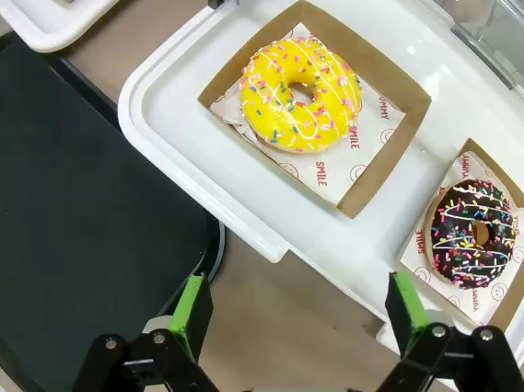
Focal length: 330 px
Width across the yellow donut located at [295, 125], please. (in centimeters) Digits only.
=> 8.9
